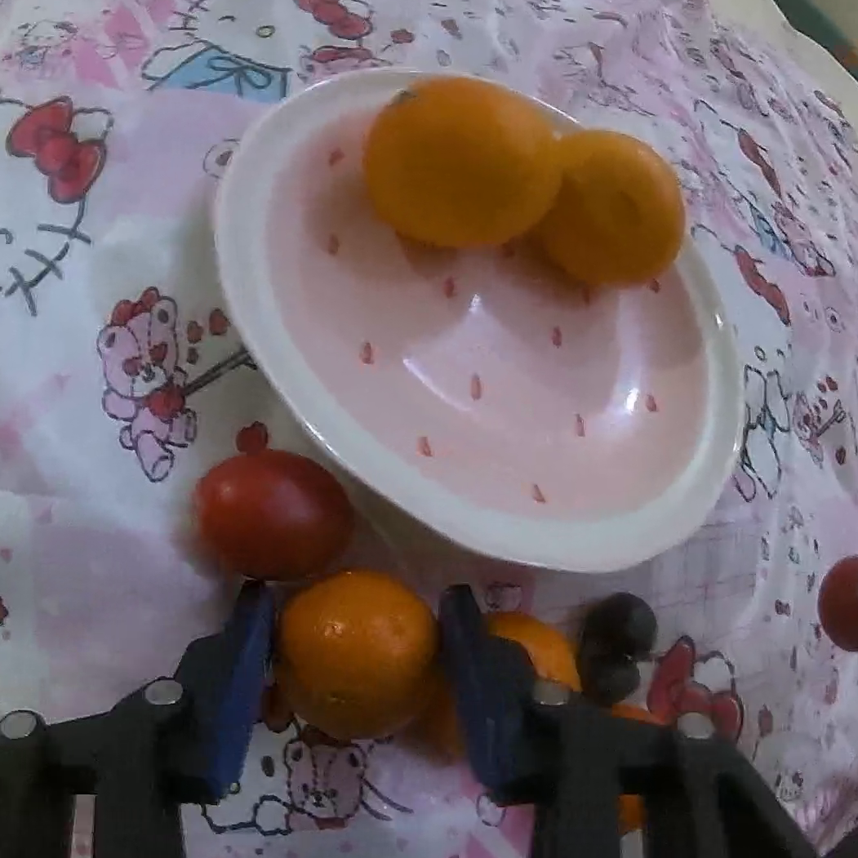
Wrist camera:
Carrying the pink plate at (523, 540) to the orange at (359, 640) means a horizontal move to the left in the frame.
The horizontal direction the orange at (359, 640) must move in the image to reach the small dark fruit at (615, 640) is right.
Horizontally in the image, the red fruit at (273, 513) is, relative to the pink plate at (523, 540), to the left.
